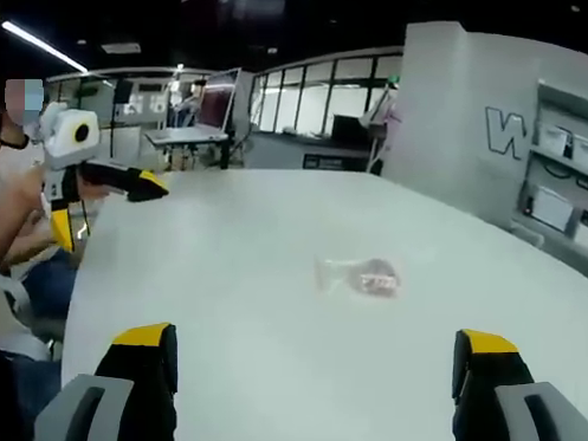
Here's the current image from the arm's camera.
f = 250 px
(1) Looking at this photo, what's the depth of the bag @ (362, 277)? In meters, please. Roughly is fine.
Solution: around 0.35 m
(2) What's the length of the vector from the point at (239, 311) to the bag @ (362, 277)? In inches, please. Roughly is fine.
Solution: around 7 in
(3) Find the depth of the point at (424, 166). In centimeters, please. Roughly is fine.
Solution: around 249 cm
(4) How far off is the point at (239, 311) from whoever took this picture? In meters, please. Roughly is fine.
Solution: around 0.28 m
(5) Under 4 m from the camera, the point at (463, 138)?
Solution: yes
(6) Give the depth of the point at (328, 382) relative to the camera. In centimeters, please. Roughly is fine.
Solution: around 20 cm
